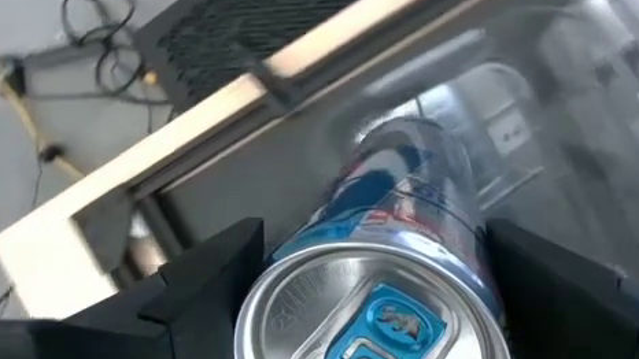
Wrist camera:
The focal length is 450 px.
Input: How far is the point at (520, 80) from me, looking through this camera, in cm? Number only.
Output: 34.1
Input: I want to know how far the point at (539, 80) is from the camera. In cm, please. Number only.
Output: 33.8
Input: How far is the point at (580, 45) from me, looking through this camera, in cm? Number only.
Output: 33.0
